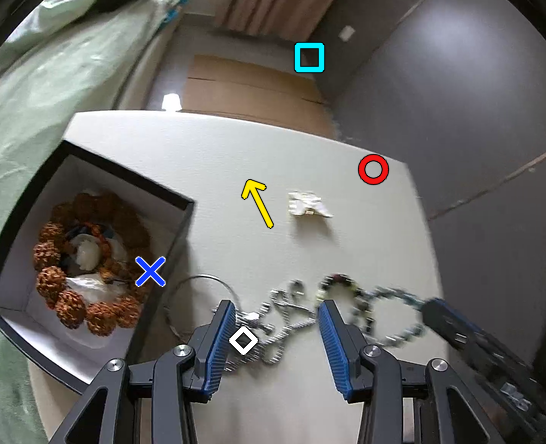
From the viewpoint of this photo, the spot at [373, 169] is 275 millimeters away.
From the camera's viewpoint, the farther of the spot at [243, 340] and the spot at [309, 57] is the spot at [309, 57].
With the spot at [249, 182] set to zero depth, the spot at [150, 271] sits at -74 millimeters.
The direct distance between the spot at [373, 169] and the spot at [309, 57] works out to 1343 millimeters.
